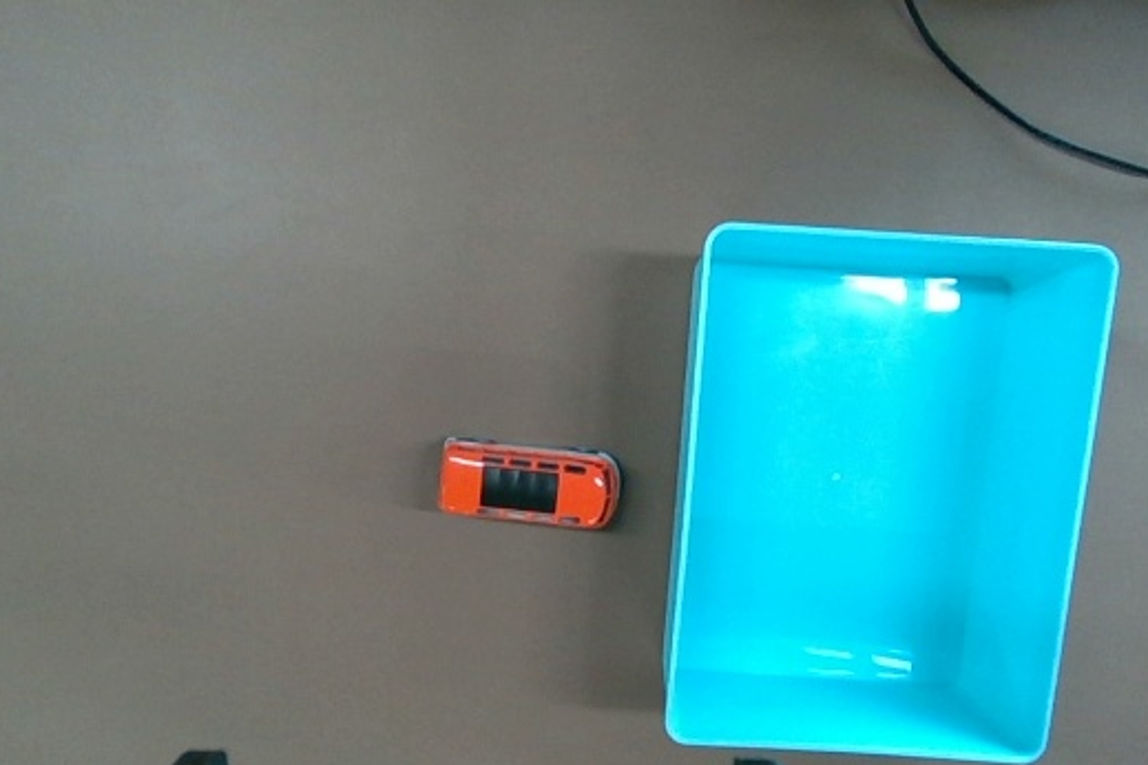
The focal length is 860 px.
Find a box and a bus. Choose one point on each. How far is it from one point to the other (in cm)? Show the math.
Box: pixel (883, 494), depth ≈ 61.3 cm
Bus: pixel (529, 485), depth ≈ 56.3 cm
Difference across the image ≈ 25.3 cm
Depth difference = 61.3 − 56.3 = 5.0 cm
Total distance = √(difference across the image² + depth difference²) = √(25.3² + 5.0²) = 25.8 cm
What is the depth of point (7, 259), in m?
0.604
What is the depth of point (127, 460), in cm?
62.3
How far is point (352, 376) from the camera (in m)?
0.612
